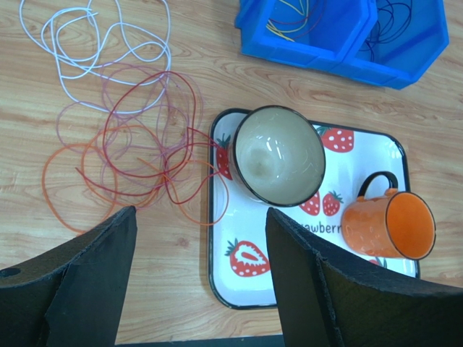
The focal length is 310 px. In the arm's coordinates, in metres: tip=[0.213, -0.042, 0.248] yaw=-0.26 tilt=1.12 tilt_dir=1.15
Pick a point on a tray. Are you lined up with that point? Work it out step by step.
Tray: at (241, 285)
Spot straight below the gripper: (138, 233)
Gap right in the image: about 0.136 m
Gap up in the image: about -0.063 m
Image right, in the arm's axes = (cos(yaw), sin(yaw)) = (cos(-0.26), sin(-0.26)) = (0.966, -0.257)
Image up, in the arm's axes = (-sin(yaw), cos(yaw)) = (0.257, 0.966)
Move = gap right * image right + gap up * image up = 0.136 * (0.966, -0.257) + (-0.063) * (0.257, 0.966) = (0.115, -0.096) m
New position = tip + move = (0.213, -0.042) + (0.115, -0.096) = (0.328, -0.138) m
Length of the move = sqrt(0.115^2 + (-0.096)^2) = 0.150 m
Lined up (within 0.02 m)? 0.150 >= 0.02, so no
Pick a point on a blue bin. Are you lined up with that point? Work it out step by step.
Blue bin: at (333, 39)
Spot straight below the gripper: (138, 233)
Gap right in the image: about 0.270 m
Gap up in the image: about 0.293 m
Image right, in the arm's axes = (cos(yaw), sin(yaw)) = (cos(-0.26), sin(-0.26)) = (0.966, -0.257)
Image up, in the arm's axes = (-sin(yaw), cos(yaw)) = (0.257, 0.966)
Move = gap right * image right + gap up * image up = 0.270 * (0.966, -0.257) + 0.293 * (0.257, 0.966) = (0.336, 0.214) m
New position = tip + move = (0.213, -0.042) + (0.336, 0.214) = (0.549, 0.172) m
Length of the move = sqrt(0.336^2 + 0.214^2) = 0.398 m
Lined up (within 0.02 m)? 0.398 >= 0.02, so no
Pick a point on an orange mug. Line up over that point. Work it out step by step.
Orange mug: at (398, 209)
Spot straight below the gripper: (138, 233)
Gap right in the image: about 0.347 m
Gap up in the image: about 0.037 m
Image right, in the arm's axes = (cos(yaw), sin(yaw)) = (cos(-0.26), sin(-0.26)) = (0.966, -0.257)
Image up, in the arm's axes = (-sin(yaw), cos(yaw)) = (0.257, 0.966)
Move = gap right * image right + gap up * image up = 0.347 * (0.966, -0.257) + 0.037 * (0.257, 0.966) = (0.345, -0.053) m
New position = tip + move = (0.213, -0.042) + (0.345, -0.053) = (0.558, -0.095) m
Length of the move = sqrt(0.345^2 + (-0.053)^2) = 0.349 m
Already lined up (within 0.02 m)? 0.349 >= 0.02, so no
